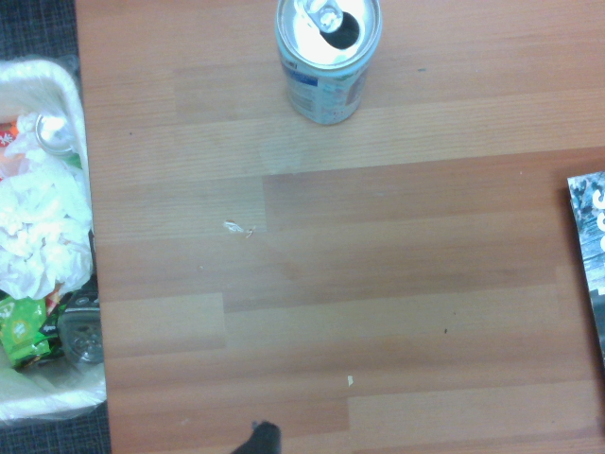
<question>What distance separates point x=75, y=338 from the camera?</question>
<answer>25.1 in</answer>
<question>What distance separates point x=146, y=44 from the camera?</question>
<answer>17.1 in</answer>
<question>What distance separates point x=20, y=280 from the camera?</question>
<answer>24.7 in</answer>
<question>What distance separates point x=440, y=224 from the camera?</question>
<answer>16.9 in</answer>
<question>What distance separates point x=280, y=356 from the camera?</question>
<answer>16.8 in</answer>
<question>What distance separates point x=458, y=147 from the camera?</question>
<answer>17.0 in</answer>
